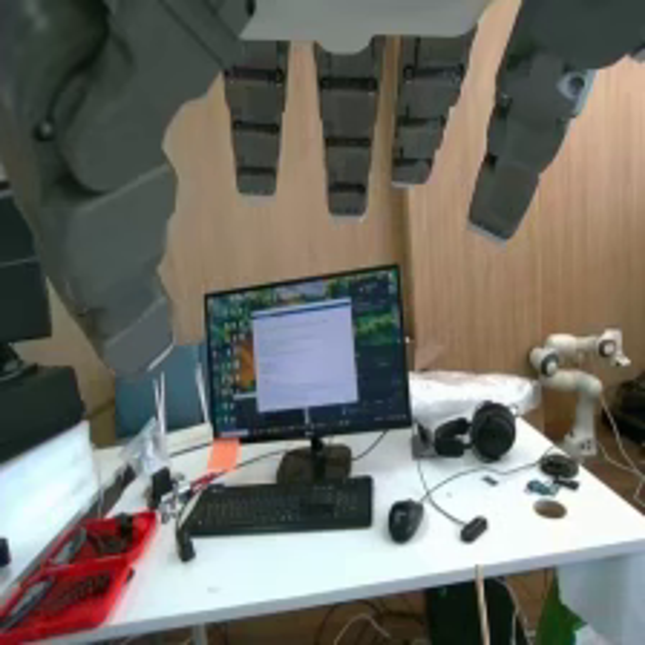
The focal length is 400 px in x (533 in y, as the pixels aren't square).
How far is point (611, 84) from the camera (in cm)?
265.0
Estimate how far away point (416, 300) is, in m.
2.597
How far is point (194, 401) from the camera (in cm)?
253.7
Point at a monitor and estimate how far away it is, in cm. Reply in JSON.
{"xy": [306, 355], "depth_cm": 107.8}
